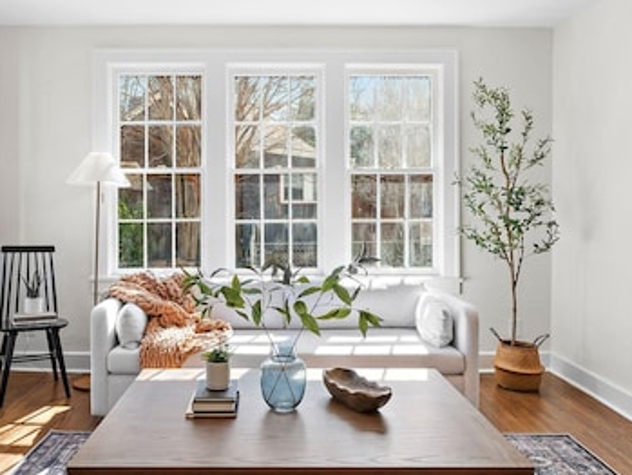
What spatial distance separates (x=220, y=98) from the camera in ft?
16.7

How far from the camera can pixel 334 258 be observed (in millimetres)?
5144

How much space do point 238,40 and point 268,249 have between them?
160 cm

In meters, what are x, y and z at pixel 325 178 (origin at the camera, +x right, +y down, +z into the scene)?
(0.07, -0.46, 5.15)

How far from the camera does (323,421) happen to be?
2.44 m

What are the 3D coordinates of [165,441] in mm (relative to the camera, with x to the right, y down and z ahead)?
(-501, 680, 2235)

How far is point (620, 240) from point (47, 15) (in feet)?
13.8

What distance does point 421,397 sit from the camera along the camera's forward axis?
109 inches

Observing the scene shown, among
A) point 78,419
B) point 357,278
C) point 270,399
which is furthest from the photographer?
point 357,278

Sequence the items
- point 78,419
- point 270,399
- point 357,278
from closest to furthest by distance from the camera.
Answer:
point 270,399, point 78,419, point 357,278

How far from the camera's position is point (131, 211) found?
5189 mm

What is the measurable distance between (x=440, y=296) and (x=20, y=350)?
316 centimetres

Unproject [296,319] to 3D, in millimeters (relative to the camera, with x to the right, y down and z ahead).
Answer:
(-138, 573, 4638)

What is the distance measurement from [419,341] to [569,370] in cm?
145

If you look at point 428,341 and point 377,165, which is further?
point 377,165

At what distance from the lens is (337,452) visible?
84.0 inches

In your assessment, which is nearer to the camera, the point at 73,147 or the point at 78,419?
the point at 78,419

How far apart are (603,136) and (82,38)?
12.6 ft

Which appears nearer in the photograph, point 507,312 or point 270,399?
point 270,399

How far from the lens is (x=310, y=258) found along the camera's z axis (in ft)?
17.0

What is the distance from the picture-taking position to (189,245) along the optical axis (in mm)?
5180

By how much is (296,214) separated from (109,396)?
200 centimetres

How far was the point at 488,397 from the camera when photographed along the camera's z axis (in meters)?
4.42
